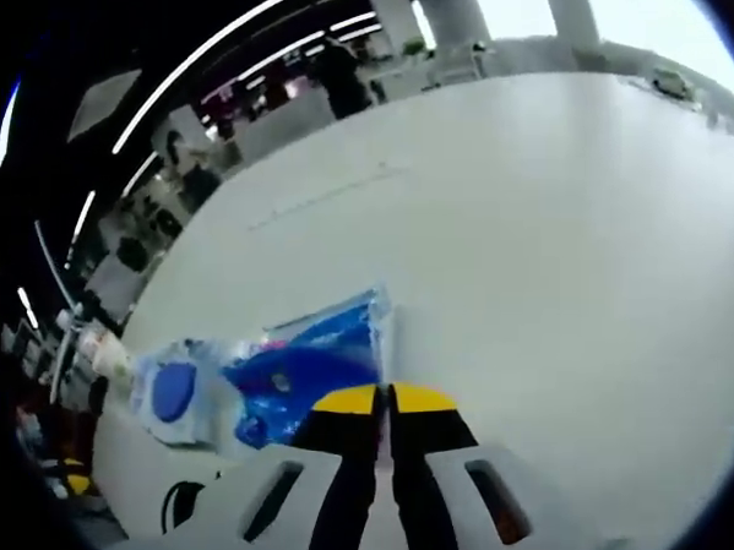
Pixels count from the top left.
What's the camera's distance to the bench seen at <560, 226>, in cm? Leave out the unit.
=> 17.5
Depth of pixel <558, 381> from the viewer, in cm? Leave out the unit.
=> 10.9
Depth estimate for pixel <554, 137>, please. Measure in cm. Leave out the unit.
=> 26.7
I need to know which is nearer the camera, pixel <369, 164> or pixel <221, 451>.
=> pixel <221, 451>
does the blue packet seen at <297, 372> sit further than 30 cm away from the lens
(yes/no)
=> No
